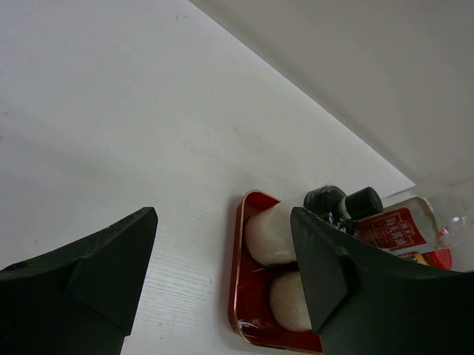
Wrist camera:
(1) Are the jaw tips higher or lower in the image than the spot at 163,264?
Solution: higher
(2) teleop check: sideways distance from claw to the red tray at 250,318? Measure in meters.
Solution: 0.024 meters right
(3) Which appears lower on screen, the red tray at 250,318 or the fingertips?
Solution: the red tray at 250,318
